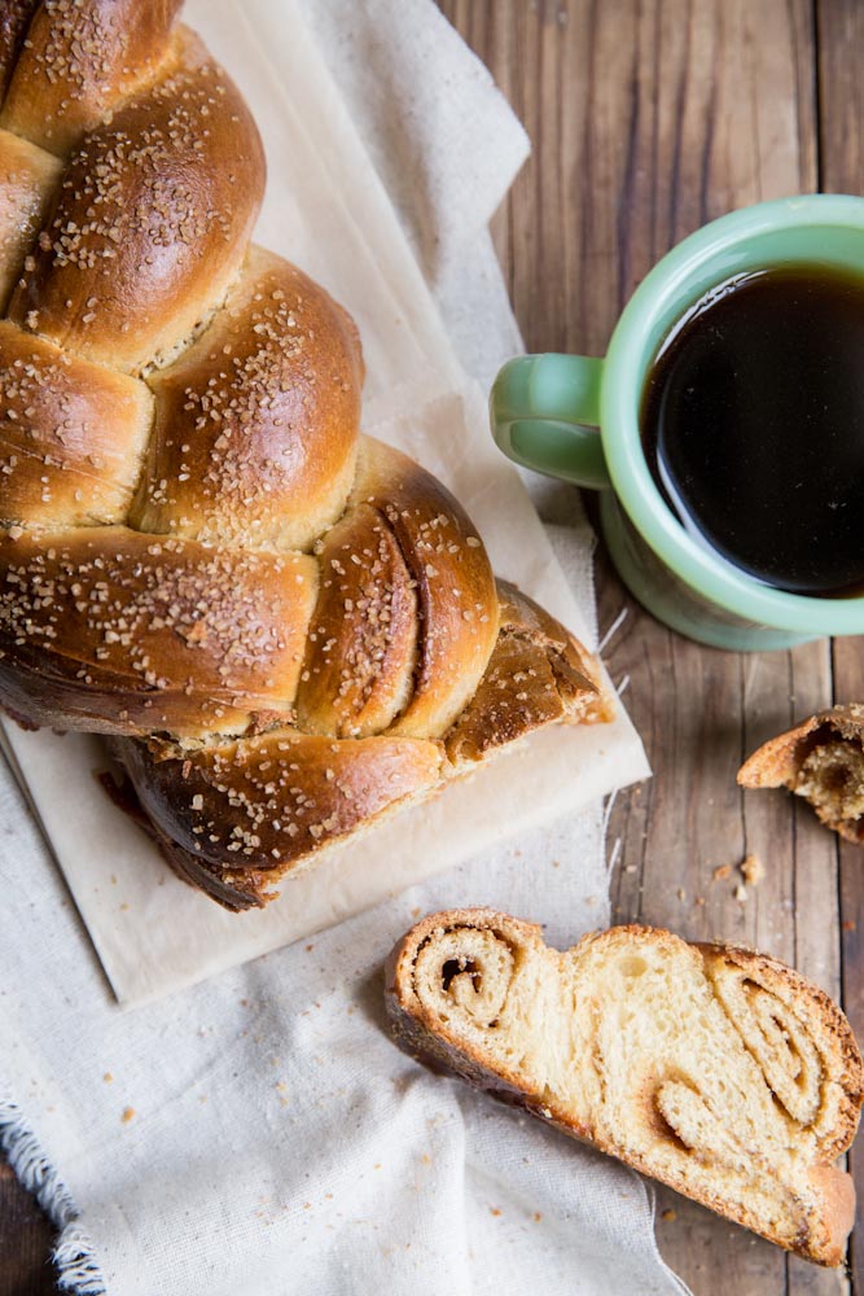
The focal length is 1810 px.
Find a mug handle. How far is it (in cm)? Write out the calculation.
Pixel: (552, 416)
Edge pixels: (521, 357), (592, 489)
Apparent size = √((592 − 521)² + (489 − 357)²) = 150 px
Actual size ≈ 3.1 cm
Distance from the camera = focal length × actual size / apparent size = 1810 × 3.1 / 150 = 37.4 cm
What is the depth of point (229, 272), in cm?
38.9
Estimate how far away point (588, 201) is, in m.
0.456
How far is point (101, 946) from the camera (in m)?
0.434
